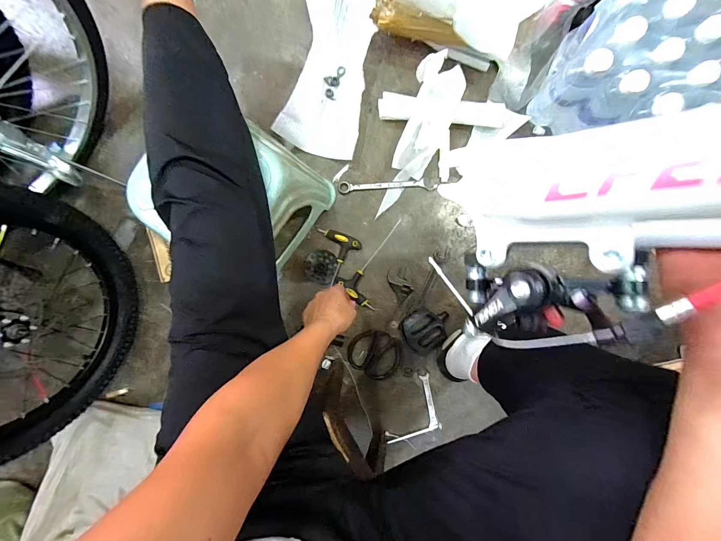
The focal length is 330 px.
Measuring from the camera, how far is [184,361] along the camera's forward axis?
39.6 cm

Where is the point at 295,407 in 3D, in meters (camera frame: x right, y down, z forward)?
(-0.071, 0.150, 0.366)

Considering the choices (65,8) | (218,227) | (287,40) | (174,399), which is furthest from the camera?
(287,40)

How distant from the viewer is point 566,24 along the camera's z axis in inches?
25.47

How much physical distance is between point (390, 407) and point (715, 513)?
62.5 cm

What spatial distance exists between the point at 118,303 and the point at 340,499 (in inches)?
25.31

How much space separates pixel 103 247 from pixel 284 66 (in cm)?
52.8

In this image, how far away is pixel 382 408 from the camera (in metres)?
0.766

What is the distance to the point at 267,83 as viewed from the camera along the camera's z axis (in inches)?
28.62

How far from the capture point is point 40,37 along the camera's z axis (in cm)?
78.8

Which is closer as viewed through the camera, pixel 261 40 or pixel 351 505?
pixel 351 505

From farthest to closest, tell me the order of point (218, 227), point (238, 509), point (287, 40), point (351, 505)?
point (287, 40)
point (218, 227)
point (351, 505)
point (238, 509)

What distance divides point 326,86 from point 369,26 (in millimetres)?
163

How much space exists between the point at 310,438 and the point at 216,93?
491 millimetres

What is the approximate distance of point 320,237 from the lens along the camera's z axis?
733 millimetres

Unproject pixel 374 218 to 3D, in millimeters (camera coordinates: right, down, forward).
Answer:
(32, -112, 721)

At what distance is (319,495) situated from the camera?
0.356 metres

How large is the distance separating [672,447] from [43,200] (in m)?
0.839

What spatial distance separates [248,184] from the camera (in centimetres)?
47.3

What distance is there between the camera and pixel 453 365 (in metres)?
0.667

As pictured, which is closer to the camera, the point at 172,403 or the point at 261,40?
the point at 172,403

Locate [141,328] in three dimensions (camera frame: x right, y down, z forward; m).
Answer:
(-0.502, 0.133, 0.776)

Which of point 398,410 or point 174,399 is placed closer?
point 174,399
